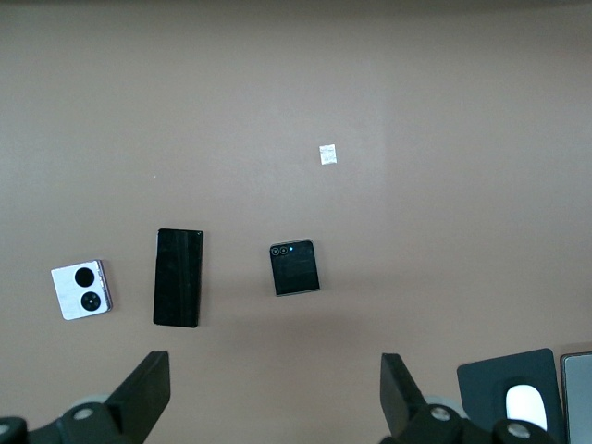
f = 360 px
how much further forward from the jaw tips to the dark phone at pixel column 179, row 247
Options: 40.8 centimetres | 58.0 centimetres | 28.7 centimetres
40.8 centimetres

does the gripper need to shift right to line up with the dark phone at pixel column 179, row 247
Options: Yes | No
No

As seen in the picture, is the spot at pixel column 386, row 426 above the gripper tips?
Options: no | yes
no

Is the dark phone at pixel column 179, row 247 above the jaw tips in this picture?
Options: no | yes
yes

